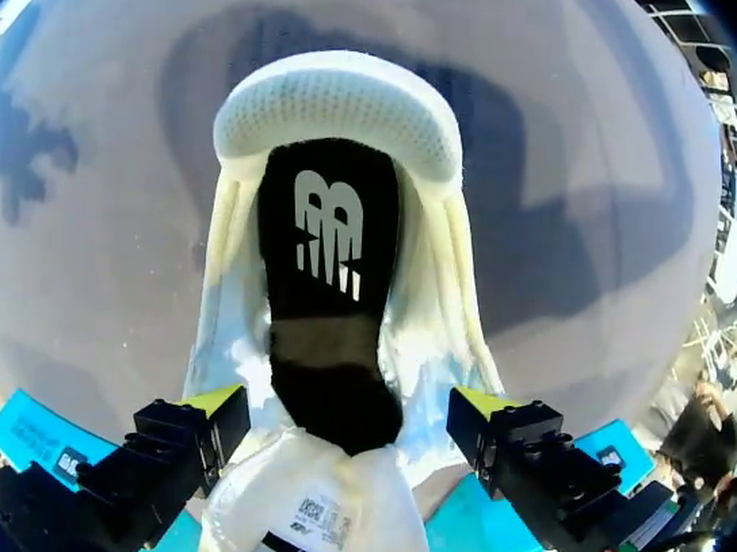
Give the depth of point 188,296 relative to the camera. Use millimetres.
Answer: Approximately 162 millimetres.
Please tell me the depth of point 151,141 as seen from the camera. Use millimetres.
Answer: Maybe 123 millimetres.
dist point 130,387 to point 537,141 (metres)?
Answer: Straight line: 0.387 metres.
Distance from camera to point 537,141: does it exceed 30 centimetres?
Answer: nope
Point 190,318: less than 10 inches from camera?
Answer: yep
